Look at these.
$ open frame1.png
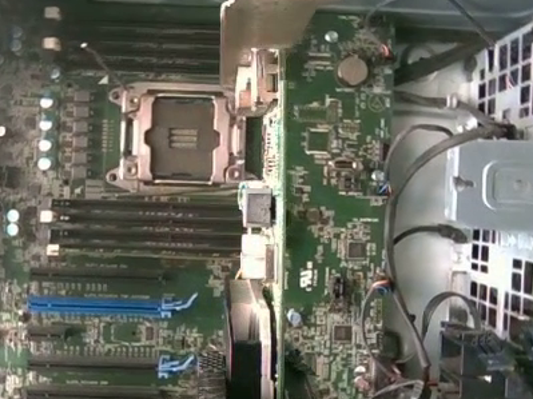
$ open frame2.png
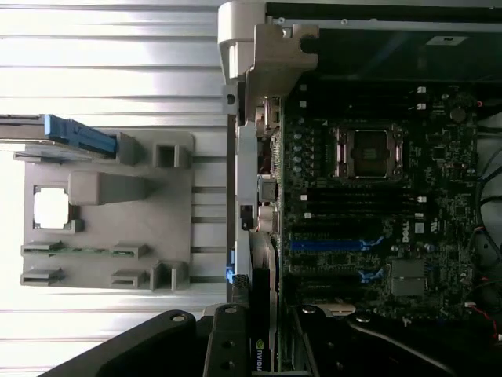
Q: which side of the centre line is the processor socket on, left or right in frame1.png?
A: left
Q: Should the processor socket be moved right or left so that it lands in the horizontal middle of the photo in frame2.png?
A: left
